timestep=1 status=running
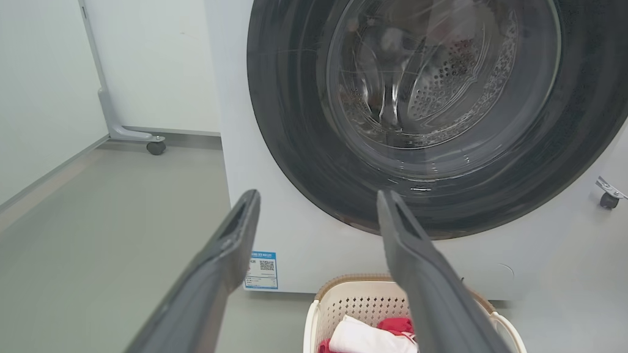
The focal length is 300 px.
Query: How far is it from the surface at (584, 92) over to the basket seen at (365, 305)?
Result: The basket seen at (365, 305) lies at a distance from the surface at (584, 92) of about 17.9 inches.
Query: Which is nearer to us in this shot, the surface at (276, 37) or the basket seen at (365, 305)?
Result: Depth-wise, of the surface at (276, 37) and the basket seen at (365, 305), the nearer is the surface at (276, 37).
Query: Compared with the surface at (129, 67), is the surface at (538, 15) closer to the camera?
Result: yes
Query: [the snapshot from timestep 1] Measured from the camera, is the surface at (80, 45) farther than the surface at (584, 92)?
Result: yes
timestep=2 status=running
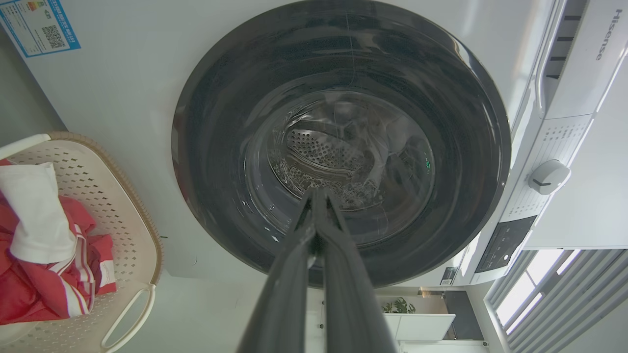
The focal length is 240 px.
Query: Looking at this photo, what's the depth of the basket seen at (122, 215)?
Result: The basket seen at (122, 215) has a depth from the camera of 15.5 inches.
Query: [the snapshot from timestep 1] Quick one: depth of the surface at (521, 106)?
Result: Looking through the camera, the surface at (521, 106) is about 16.9 inches away.
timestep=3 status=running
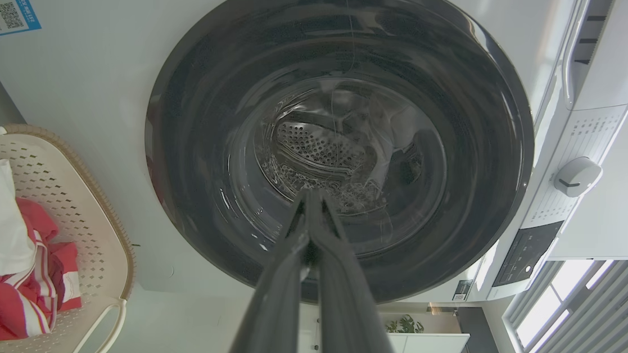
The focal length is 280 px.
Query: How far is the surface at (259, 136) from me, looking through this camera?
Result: The surface at (259, 136) appears at a camera distance of 15.6 inches.
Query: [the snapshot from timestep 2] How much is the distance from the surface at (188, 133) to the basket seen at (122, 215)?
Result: The direct distance between the surface at (188, 133) and the basket seen at (122, 215) works out to 7.7 inches.
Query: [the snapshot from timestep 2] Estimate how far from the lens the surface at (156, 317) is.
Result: The surface at (156, 317) appears at a camera distance of 25.8 inches.
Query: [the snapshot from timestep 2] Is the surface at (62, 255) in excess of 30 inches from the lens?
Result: no
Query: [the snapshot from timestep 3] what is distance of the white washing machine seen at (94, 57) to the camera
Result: The camera is separated from the white washing machine seen at (94, 57) by 13.1 inches.
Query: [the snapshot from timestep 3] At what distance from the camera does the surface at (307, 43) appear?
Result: Judging by eye, the surface at (307, 43) is 11.8 inches from the camera.
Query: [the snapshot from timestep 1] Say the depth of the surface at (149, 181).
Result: The depth of the surface at (149, 181) is 40.9 inches.
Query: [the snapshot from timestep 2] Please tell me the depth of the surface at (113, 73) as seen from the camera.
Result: Judging by eye, the surface at (113, 73) is 13.1 inches from the camera.
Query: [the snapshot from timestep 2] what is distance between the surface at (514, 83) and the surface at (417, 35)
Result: The actual distance between the surface at (514, 83) and the surface at (417, 35) is close to 6.1 inches.
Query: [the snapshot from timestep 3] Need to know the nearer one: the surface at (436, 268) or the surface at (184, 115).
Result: Out of the surface at (436, 268) and the surface at (184, 115), closest to the camera is the surface at (184, 115).
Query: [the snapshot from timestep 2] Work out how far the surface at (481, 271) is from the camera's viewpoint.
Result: From the lens, the surface at (481, 271) is about 21.2 inches away.
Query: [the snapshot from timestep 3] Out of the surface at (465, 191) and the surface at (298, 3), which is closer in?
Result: Depth-wise, of the surface at (465, 191) and the surface at (298, 3), the nearer is the surface at (298, 3).
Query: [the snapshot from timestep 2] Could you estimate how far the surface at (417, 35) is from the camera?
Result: The range from the camera to the surface at (417, 35) is 10.0 inches.
